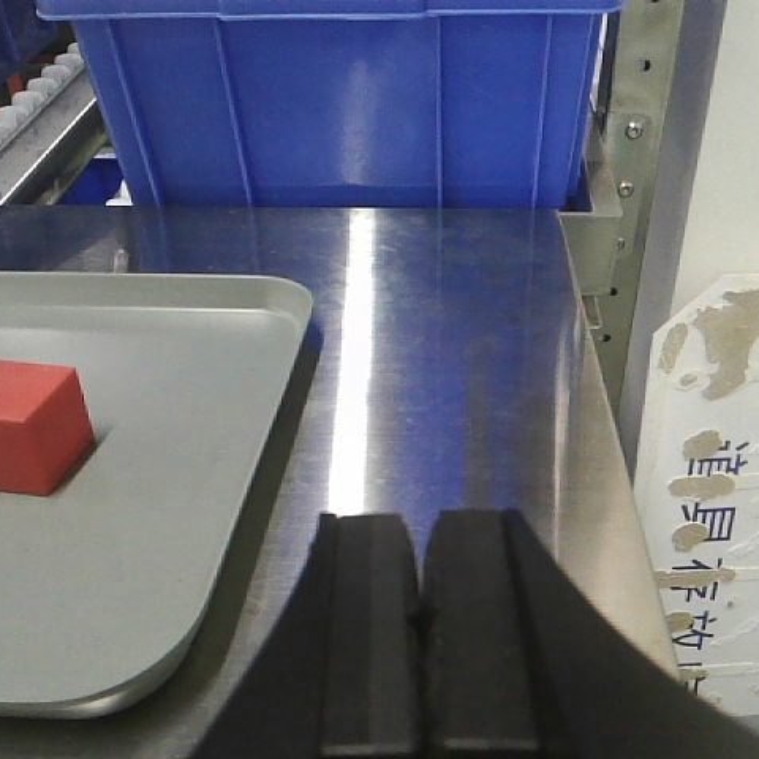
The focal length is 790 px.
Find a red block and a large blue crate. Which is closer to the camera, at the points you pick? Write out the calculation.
Red block: at (16, 427), depth ≈ 27.2 cm
Large blue crate: at (237, 101), depth ≈ 50.4 cm
Comparison: 27.2 < 50.4
Answer: red block
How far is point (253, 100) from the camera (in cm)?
50.3
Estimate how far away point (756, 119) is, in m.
0.694
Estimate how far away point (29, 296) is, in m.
0.405
